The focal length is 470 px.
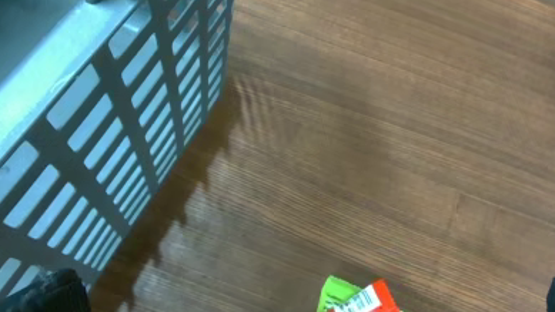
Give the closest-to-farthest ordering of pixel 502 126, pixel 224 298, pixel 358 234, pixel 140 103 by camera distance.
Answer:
pixel 140 103, pixel 224 298, pixel 358 234, pixel 502 126

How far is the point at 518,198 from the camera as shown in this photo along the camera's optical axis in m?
0.42

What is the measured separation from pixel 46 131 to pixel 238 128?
0.26 m

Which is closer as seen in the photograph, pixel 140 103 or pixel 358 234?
pixel 140 103

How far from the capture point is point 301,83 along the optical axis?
0.46 meters

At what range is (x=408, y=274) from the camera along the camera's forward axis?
394 millimetres

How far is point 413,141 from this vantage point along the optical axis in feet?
1.46

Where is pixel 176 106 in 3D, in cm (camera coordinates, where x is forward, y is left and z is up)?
(31.2, 6.6, 3.3)

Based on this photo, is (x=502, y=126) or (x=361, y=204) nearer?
(x=361, y=204)

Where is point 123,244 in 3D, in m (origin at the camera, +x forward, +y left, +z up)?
(0.394, 0.124, -0.071)

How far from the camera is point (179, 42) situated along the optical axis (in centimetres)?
27.6

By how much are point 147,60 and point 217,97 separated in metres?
0.18

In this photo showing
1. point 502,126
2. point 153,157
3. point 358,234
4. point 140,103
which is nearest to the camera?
point 140,103

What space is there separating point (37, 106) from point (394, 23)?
424 mm

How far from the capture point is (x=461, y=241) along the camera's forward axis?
0.41m

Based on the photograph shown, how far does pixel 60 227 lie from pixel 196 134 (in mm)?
196

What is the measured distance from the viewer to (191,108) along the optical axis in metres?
0.35

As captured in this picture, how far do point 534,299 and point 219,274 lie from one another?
0.892 feet

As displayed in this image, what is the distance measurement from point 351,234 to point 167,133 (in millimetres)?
181

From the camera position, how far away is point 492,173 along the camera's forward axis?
435 millimetres

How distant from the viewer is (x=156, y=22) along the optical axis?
21.6cm

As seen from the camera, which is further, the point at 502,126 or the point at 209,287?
the point at 502,126

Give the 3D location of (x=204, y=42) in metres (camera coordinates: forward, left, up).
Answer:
(0.291, 0.045, 0.072)
